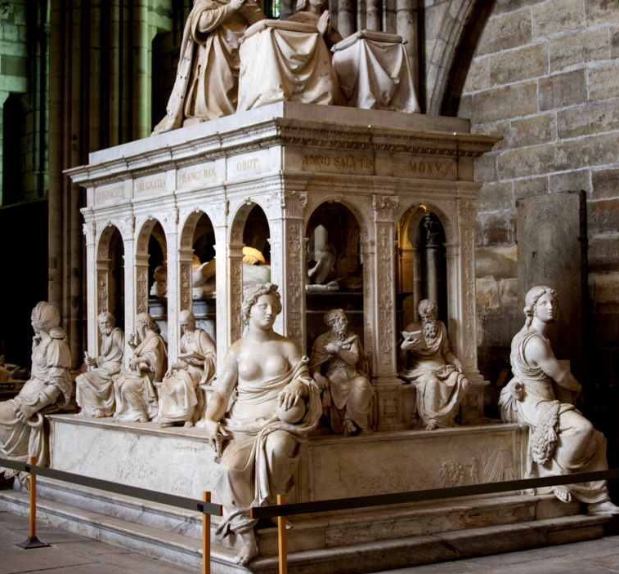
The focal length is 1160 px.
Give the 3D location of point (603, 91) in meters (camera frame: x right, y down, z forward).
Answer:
(2.88, -1.92, 11.29)

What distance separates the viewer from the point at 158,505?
331 inches

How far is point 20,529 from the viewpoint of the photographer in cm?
905

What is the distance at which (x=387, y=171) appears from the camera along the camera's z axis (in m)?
8.70

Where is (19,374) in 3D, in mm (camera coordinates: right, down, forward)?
(-4134, 1246, 16499)

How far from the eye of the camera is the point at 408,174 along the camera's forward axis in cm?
879

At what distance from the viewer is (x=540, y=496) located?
848cm

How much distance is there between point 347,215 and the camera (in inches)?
408

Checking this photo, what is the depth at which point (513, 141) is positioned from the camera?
12.2 meters

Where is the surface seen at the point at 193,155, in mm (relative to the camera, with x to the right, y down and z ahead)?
(-906, -1027, 9025)

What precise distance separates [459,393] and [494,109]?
4829 millimetres

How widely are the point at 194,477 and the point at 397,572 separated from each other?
1663 millimetres

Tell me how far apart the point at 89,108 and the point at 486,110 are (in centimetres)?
700

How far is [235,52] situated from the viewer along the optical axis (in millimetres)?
9738

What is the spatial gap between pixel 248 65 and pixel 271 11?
364 inches

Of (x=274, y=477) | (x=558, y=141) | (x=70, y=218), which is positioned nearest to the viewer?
(x=274, y=477)

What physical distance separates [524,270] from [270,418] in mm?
5090

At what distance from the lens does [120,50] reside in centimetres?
1746

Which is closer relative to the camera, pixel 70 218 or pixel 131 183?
pixel 131 183

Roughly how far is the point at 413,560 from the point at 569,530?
136 cm

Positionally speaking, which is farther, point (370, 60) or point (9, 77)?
point (9, 77)

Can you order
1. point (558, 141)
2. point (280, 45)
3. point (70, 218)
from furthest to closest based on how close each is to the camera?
point (70, 218) > point (558, 141) > point (280, 45)

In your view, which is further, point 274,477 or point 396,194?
point 396,194
